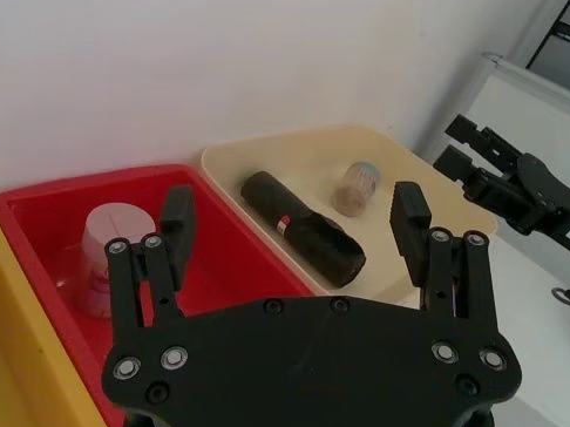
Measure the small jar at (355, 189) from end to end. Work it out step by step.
Real size ~ 9.0 cm
Opposite edges: (341, 213), (371, 163)
Apparent size = sqrt((371 - 341)**2 + (213 - 163)**2) = 58 px
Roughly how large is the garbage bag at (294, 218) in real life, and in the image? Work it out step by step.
Real size ~ 17.5 cm
Opposite edges: (249, 176), (356, 275)
Apparent size = sqrt((356 - 249)**2 + (275 - 176)**2) = 146 px
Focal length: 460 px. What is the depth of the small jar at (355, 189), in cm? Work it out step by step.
Depth = focal length * real size / apparent size = 460 * 9.0 / 58 = 71.4 cm
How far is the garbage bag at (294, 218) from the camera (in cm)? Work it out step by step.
Depth = focal length * real size / apparent size = 460 * 17.5 / 146 = 55.1 cm
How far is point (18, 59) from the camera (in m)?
0.30
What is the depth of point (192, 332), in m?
0.11
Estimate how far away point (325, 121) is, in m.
0.65
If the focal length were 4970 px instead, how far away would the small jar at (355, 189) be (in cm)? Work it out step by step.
Depth = focal length * real size / apparent size = 4970 * 9.0 / 58 = 771.2 cm
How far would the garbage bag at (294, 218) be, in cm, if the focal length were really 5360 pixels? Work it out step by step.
Depth = focal length * real size / apparent size = 5360 * 17.5 / 146 = 642.5 cm
